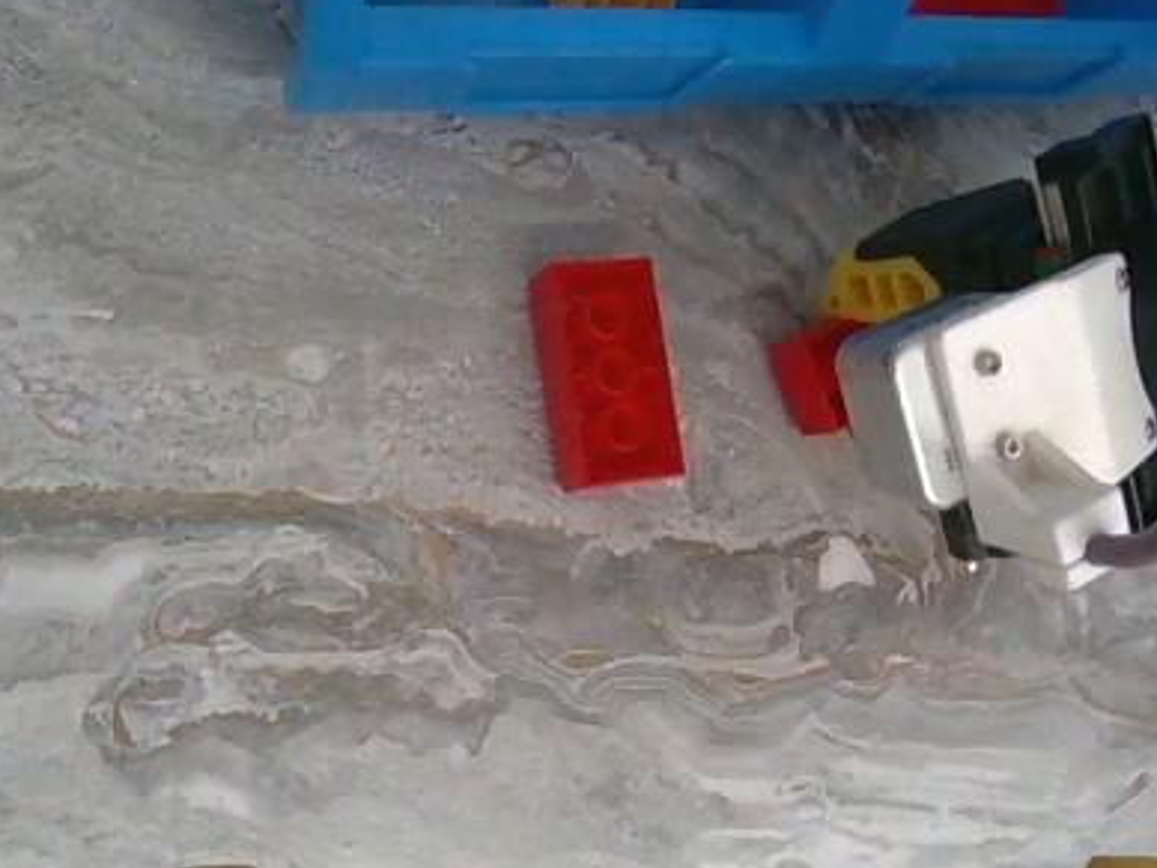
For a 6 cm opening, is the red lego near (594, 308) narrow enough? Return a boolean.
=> True
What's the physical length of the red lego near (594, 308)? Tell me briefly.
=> I'd guess 6.3 cm.
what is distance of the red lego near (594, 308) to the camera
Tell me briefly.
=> Depth: 33.4 cm.
